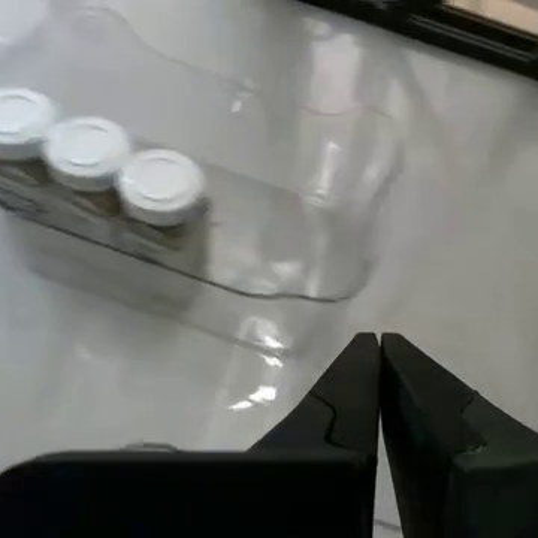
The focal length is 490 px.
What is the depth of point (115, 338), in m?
0.33
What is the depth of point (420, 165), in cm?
48.8
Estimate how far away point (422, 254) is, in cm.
42.9
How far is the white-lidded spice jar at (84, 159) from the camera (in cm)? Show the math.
True size: about 5.0 cm
Edge pixels: (77, 202), (93, 117)
Size in the image = sqrt((93 - 77)^2 + (202 - 117)^2) = 86 px
Distance from the camera = focal length * true size / size in the image = 490 * 5.0 / 86 = 28.5 cm
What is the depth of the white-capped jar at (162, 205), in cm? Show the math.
True size: about 5.5 cm
Edge pixels: (162, 150), (162, 245)
Size in the image = 245 - 150 = 95 px
Distance from the camera = focal length * true size / size in the image = 490 * 5.5 / 95 = 28.4 cm
